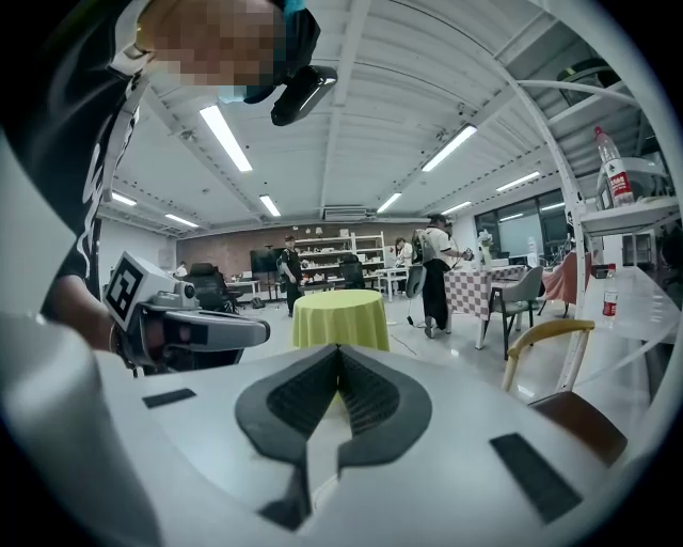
Q: what's the real distance the surface at (250, 231) to the surface at (456, 218)
No need to be exact.
A: around 7.3 metres
Q: What's the z-distance of the surface at (456, 218) from the camera? No need to be exact.
A: around 5.0 metres
Q: The surface at (477, 174) — depth? No need to be exact.
A: around 3.0 metres
Q: How much is the distance from the surface at (247, 137) to the surface at (458, 234)? No need to be exact.
A: around 6.4 metres
Q: In three-dimensional space, how far apart are the surface at (280, 323) and the surface at (477, 174)? No need to be exact.
A: around 5.7 metres
Q: Of the surface at (410, 194) and the surface at (247, 137), which lies nearer to the camera?
A: the surface at (247, 137)
Q: From where this photo was taken, how far away is the surface at (280, 323)? No need to be exact.
A: around 2.9 metres
Q: How far away from the viewer does the surface at (458, 234) sit? No need to be exact.
A: around 4.9 metres
